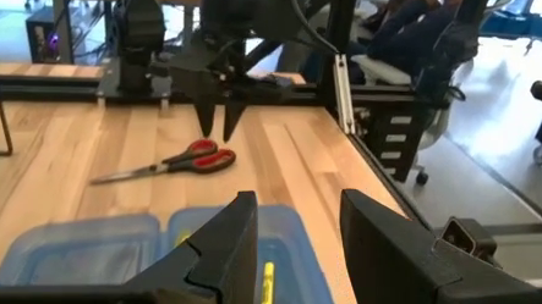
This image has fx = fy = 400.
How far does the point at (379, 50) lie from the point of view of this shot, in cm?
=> 169.3
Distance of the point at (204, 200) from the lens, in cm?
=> 49.2
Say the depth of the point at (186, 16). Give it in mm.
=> 2068
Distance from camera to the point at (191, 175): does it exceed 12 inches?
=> Yes
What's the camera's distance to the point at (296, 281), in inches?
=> 15.6
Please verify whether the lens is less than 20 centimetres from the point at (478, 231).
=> No
